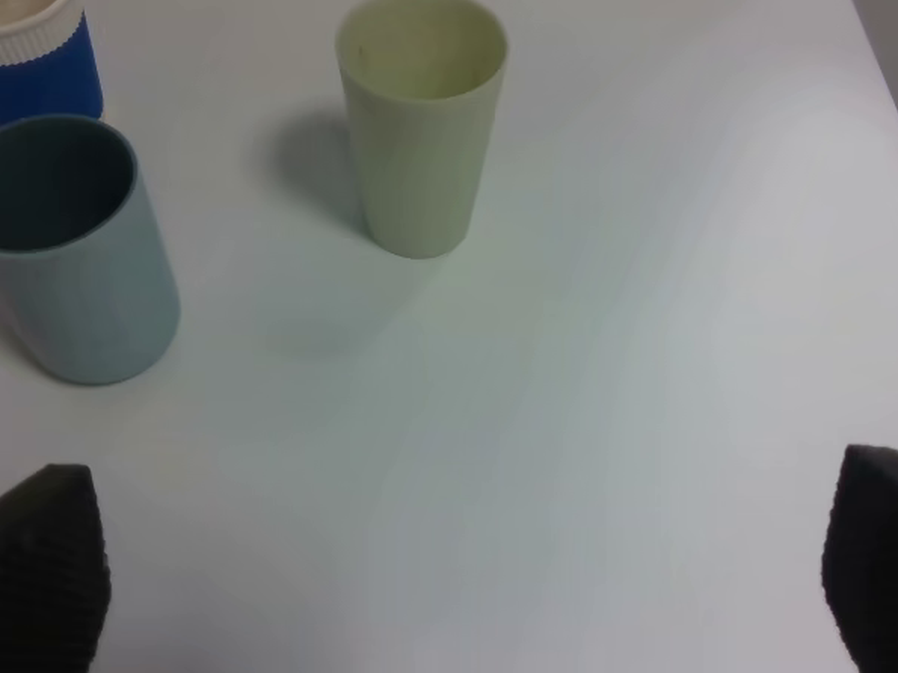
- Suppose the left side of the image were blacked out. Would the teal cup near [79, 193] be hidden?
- Yes.
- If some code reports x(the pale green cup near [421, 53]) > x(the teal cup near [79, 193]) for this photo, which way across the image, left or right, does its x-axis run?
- Right.
